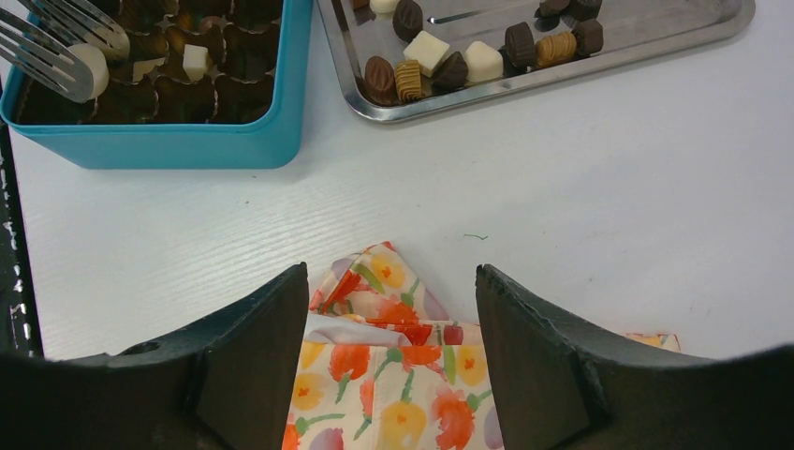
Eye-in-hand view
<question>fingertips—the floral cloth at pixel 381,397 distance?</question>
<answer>12.6cm away.</answer>
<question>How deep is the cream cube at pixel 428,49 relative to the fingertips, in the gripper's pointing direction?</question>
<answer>Something like 22.5cm.</answer>
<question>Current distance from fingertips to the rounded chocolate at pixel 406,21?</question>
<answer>Estimated at 25.8cm.</answer>
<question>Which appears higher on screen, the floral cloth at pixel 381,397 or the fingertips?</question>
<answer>In the photo, the fingertips appear higher than the floral cloth at pixel 381,397.</answer>
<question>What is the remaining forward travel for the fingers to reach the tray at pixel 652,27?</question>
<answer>Around 26.3cm forward.</answer>
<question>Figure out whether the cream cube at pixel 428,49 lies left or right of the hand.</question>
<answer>I'm going with right.</answer>
